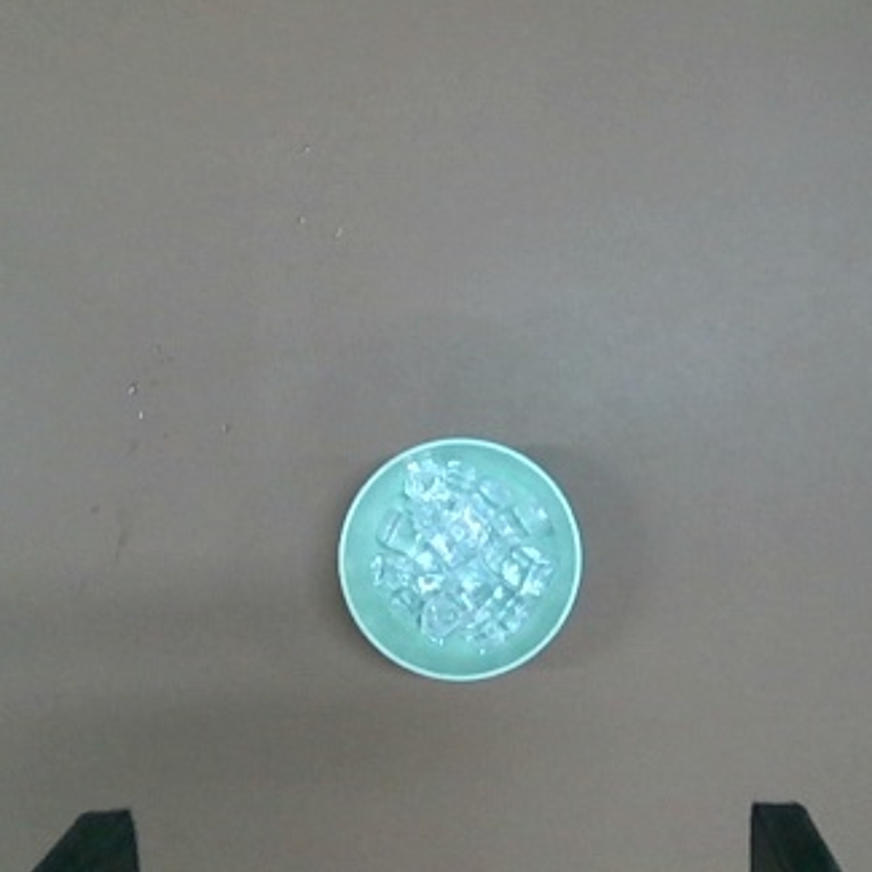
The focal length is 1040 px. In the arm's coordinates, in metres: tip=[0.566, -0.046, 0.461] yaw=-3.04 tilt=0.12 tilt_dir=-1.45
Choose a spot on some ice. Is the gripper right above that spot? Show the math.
Ice: pixel (460, 559)
Going straight down, the gripper lands at: (489, 553)
Error right in the image ~ -0.017 m
Error up in the image ~ -0.003 m
Image right, in the arm's axes = (cos(yaw), sin(yaw)) = (cos(-3.04), sin(-3.04)) = (-0.995, -0.101)
Image up, in the arm's axes = (-sin(yaw), cos(yaw)) = (0.101, -0.995)
Move = error right * image right + error up * image up = -0.017 * (-0.995, -0.101) + (-0.003) * (0.101, -0.995) = (0.017, 0.005) m
Target = tip + move = (0.566, -0.046) + (0.017, 0.005) = (0.583, -0.041) m
Length of the move = sqrt(0.017**2 + 0.005**2) = 0.018 m
Lined up (within 0.02 m)? 0.018 < 0.02, so yes
